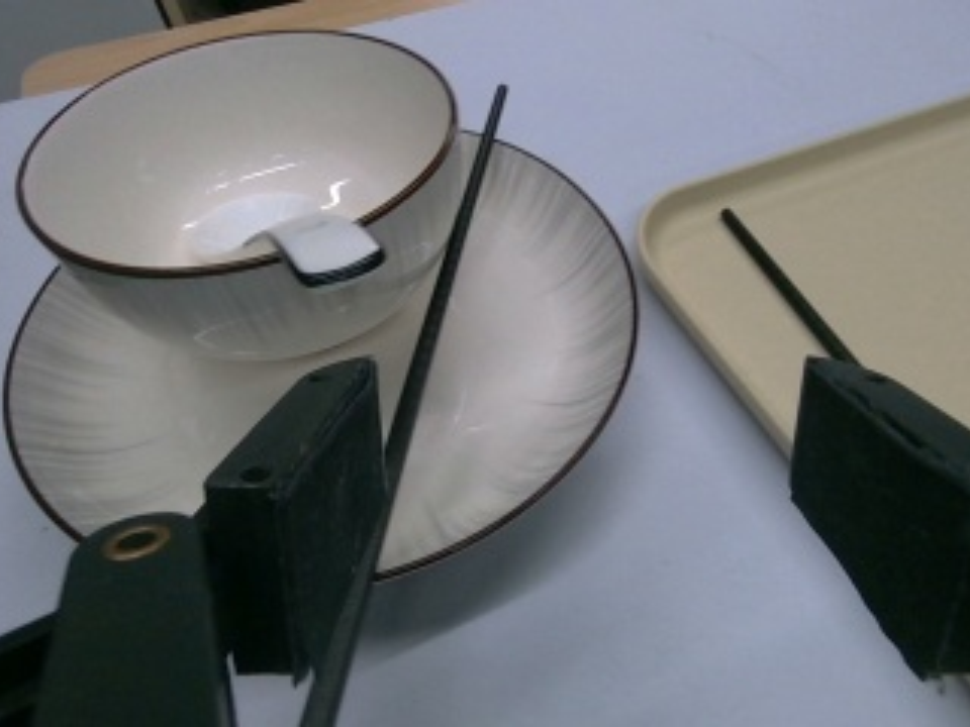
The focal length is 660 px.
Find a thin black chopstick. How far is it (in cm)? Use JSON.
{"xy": [783, 283], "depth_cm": 23.2}
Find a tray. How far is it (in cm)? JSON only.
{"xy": [962, 225], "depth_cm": 25.4}
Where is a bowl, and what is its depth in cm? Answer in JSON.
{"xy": [265, 128], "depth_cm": 21.8}
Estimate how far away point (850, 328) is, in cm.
22.2
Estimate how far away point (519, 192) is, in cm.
23.9
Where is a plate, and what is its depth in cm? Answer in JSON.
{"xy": [131, 413], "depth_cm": 19.6}
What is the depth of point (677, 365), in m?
0.217
